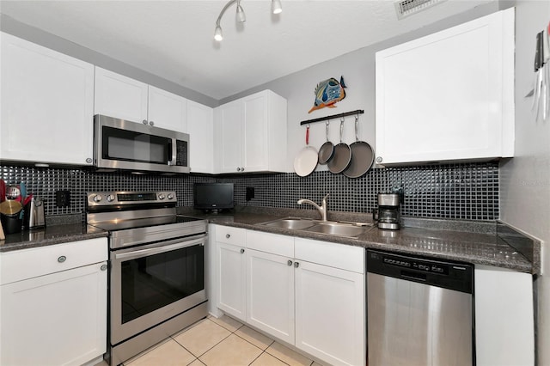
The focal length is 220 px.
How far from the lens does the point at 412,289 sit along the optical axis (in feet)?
3.72

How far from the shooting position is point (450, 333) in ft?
3.44

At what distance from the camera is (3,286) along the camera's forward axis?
1.14 m

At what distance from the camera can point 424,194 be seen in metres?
1.65

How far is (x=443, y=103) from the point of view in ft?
4.31

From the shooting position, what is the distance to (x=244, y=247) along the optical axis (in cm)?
182

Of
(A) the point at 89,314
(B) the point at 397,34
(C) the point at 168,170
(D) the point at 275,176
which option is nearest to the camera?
(A) the point at 89,314

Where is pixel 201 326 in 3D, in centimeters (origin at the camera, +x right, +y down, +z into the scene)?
(-64, 124, 192)

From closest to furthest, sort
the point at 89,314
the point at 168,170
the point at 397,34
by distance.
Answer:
the point at 89,314 < the point at 397,34 < the point at 168,170

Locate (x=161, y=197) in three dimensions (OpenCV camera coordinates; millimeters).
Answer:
(-1196, 150, 2338)

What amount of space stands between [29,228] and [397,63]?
109 inches

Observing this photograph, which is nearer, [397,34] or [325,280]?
[325,280]

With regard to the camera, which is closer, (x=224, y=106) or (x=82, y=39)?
(x=82, y=39)

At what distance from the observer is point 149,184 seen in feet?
7.72

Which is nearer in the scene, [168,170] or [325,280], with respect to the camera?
[325,280]

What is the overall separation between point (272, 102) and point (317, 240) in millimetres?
1455

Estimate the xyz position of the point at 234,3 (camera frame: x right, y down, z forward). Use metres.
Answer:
(-0.26, -1.16, 1.43)

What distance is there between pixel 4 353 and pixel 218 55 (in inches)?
94.3

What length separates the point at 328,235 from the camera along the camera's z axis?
1.39 meters

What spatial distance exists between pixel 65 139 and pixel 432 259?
2.44 m

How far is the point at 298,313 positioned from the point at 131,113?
2113mm

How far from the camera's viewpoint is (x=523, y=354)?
0.92m

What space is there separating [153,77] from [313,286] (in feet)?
8.40
